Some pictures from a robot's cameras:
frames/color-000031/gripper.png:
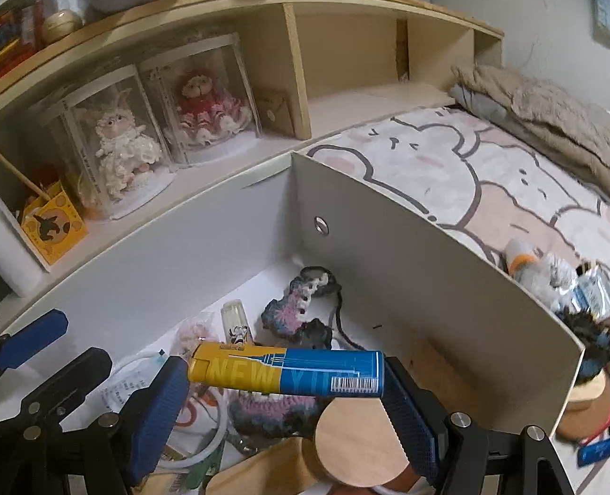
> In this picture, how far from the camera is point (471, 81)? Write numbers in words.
twenty-five inches
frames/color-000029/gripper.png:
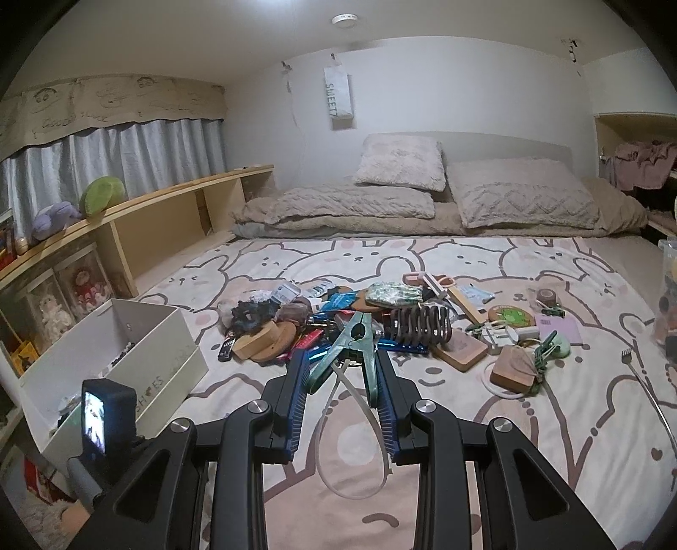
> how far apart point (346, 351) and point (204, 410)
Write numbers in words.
twelve inches
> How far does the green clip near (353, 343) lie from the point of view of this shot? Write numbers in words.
five inches
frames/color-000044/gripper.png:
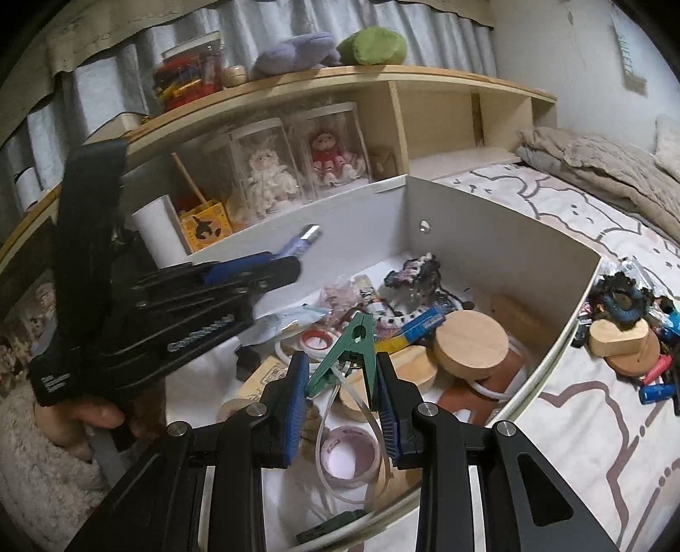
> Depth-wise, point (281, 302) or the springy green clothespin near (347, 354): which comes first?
the springy green clothespin near (347, 354)
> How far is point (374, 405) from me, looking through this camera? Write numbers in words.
four inches
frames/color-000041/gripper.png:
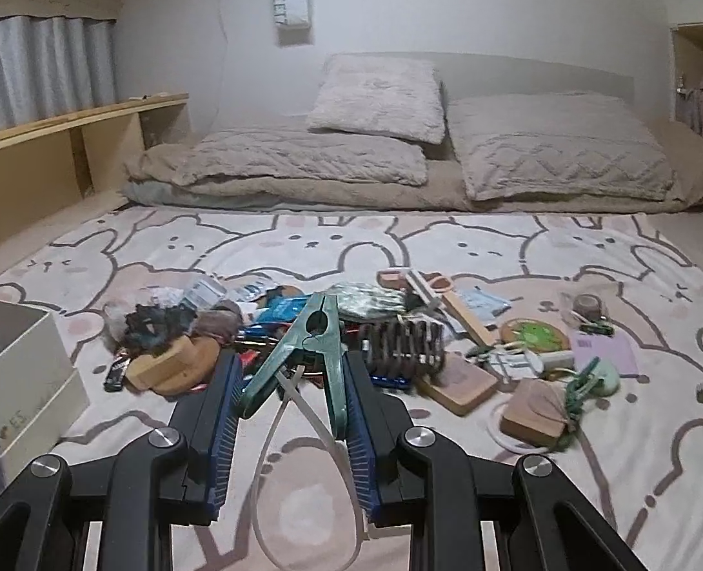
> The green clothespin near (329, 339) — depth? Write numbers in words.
five inches
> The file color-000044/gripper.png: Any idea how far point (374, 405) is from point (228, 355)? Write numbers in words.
nine inches
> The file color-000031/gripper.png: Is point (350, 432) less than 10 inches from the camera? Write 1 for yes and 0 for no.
1
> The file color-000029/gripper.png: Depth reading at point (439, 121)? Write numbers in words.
forty inches
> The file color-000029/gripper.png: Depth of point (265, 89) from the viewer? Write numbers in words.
forty-four inches
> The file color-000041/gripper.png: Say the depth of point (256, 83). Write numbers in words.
fifty inches
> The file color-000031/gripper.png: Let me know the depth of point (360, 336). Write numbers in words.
nine inches
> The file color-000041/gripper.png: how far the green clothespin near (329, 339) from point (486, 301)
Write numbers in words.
nineteen inches
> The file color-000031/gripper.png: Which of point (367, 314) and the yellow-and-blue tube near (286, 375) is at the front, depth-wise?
the yellow-and-blue tube near (286, 375)
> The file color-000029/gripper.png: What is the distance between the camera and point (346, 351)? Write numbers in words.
five inches
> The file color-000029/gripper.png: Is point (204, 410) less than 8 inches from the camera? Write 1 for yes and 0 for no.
0
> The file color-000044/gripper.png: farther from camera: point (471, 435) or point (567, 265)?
point (567, 265)
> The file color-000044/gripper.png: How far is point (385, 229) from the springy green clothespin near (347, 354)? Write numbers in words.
ten inches
